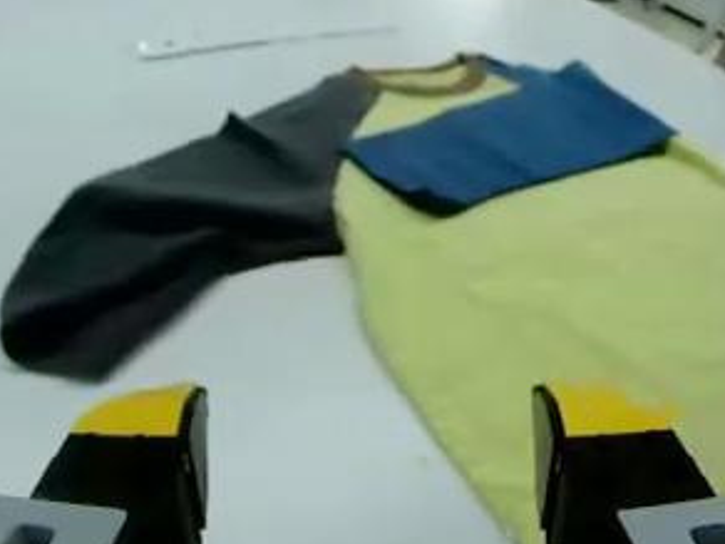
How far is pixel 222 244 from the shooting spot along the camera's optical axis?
0.259 meters

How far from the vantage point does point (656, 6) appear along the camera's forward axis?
12.692 ft

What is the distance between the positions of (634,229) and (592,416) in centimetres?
25.6

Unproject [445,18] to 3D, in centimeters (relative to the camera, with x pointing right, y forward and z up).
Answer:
(10.1, 57.7, 30.1)

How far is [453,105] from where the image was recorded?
40.3 centimetres

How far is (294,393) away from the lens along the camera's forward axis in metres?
0.216

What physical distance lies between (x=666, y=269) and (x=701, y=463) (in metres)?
0.132

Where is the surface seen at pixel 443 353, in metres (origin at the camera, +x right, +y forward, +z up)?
(0.036, 0.235, -0.038)

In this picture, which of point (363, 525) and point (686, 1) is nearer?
point (363, 525)

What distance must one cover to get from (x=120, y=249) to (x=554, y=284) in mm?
222

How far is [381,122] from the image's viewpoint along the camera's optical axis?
372 millimetres

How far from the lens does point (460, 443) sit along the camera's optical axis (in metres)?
0.205

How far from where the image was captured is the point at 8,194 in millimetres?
277

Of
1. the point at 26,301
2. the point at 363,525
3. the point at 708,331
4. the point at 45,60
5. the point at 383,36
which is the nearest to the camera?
the point at 363,525

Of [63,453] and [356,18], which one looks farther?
[356,18]

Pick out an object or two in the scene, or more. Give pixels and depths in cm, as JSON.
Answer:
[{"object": "yellow garment", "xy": [612, 294], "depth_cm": 26.9}, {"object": "brown collar", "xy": [428, 78], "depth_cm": 43.2}]

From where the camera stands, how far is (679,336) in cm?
24.9

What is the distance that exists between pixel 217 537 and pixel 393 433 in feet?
0.266
